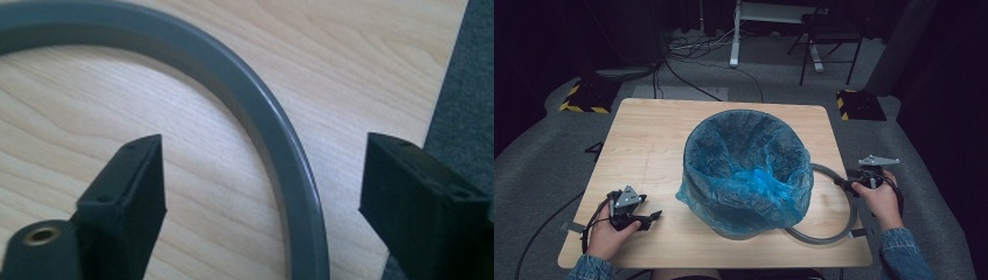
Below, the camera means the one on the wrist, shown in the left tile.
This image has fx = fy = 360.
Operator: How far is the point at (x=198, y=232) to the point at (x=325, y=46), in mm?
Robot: 111
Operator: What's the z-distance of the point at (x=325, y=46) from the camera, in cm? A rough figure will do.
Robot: 19
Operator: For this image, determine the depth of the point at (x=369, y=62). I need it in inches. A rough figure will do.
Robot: 7
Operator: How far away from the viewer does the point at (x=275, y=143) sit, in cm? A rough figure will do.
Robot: 15
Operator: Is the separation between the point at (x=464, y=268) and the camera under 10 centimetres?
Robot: Yes
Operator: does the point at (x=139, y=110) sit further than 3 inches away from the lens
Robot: Yes
